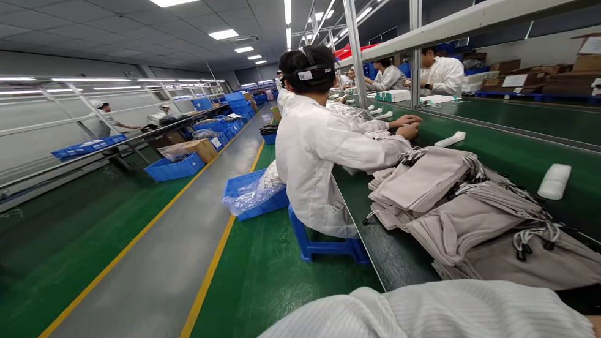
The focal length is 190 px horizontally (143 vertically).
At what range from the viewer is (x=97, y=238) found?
2.101m

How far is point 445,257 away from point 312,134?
470 millimetres

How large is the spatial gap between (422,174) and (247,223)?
1.518 m

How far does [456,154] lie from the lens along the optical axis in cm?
33.8

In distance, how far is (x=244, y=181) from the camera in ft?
6.282

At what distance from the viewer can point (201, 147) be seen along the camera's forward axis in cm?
338.9

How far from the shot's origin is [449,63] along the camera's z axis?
4.495 ft

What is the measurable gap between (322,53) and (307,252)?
1218 mm

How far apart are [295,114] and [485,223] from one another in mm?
557

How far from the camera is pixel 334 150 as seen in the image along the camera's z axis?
0.578 m

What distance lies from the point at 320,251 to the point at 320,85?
1086 millimetres

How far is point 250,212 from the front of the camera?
166.2 cm

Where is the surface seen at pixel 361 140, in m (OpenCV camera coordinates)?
(0.187, -0.118, 0.567)

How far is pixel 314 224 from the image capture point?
0.882m

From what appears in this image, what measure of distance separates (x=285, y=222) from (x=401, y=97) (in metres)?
1.603

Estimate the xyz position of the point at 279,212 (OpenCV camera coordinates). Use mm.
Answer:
(-165, 466, 1679)

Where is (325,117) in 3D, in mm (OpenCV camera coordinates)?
(73, -196, 531)

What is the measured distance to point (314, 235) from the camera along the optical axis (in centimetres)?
133.7
